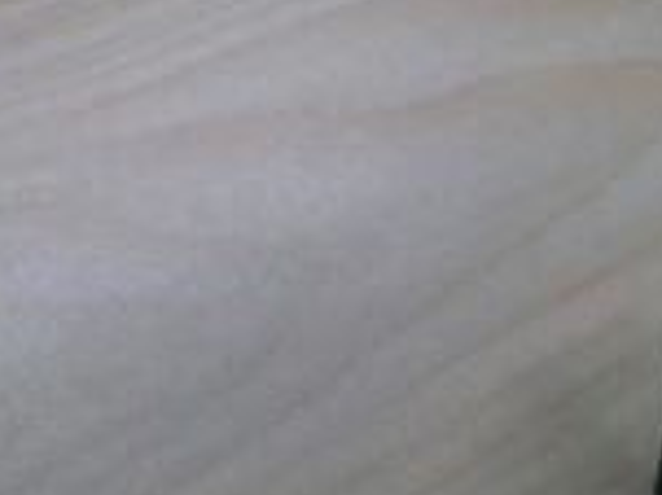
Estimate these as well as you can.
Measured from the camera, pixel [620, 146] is 13 centimeters away.
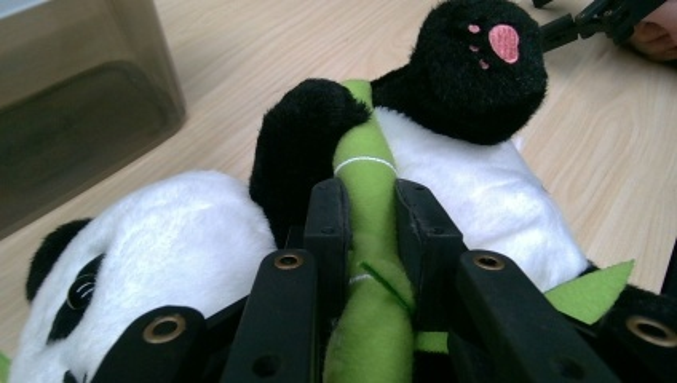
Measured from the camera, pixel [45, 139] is 20 centimeters away.
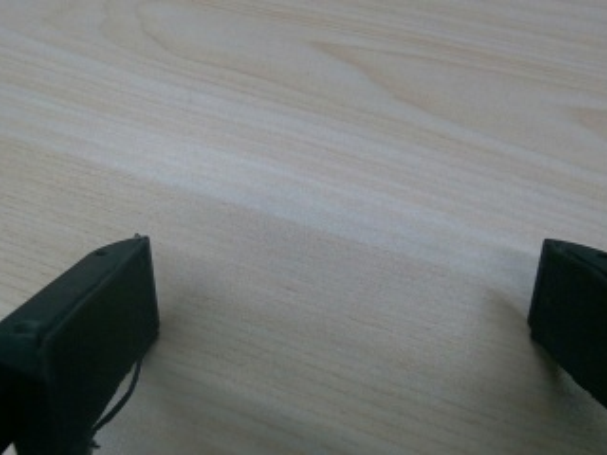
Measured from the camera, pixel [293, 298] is 10 centimeters away.
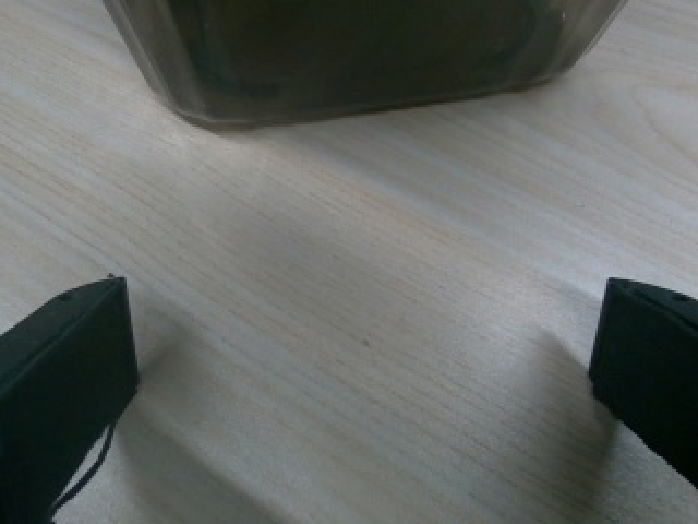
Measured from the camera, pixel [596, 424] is 10 centimeters away.
